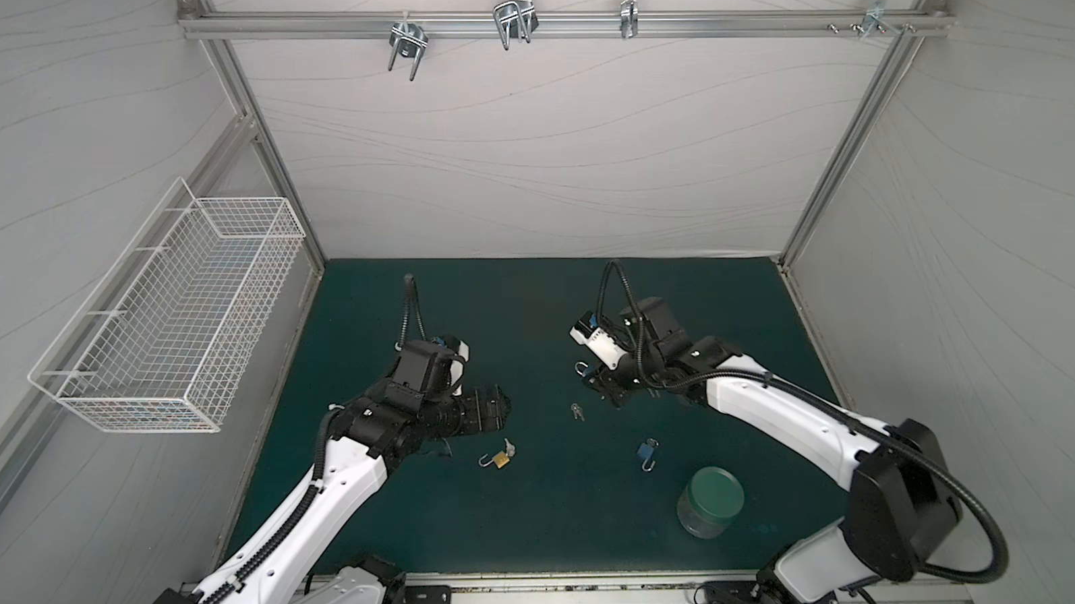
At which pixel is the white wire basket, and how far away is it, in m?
(170, 335), 0.699 m
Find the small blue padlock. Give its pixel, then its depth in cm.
(646, 449), 92.3 cm
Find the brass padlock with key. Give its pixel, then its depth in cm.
(501, 460), 90.1 cm
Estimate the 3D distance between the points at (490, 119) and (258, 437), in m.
0.788
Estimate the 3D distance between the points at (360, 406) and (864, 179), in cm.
104.2
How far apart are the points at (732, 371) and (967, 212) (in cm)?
54.6
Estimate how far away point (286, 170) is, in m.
1.057
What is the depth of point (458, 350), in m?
0.742
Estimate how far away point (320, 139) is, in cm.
100.5
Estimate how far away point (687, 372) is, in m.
0.603
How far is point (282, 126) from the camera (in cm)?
98.8
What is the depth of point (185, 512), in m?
0.785
